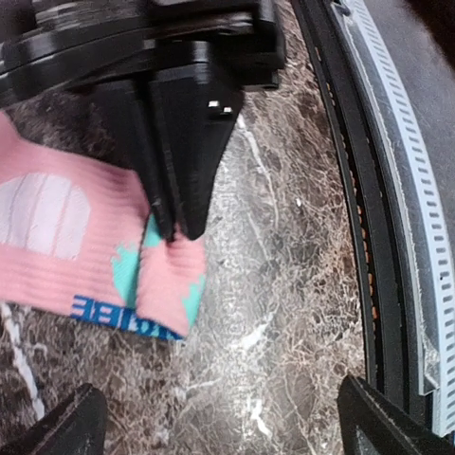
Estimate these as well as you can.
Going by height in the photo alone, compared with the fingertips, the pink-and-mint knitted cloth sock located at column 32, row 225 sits higher.
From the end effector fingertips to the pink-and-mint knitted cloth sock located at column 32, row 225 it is 12.4 centimeters.
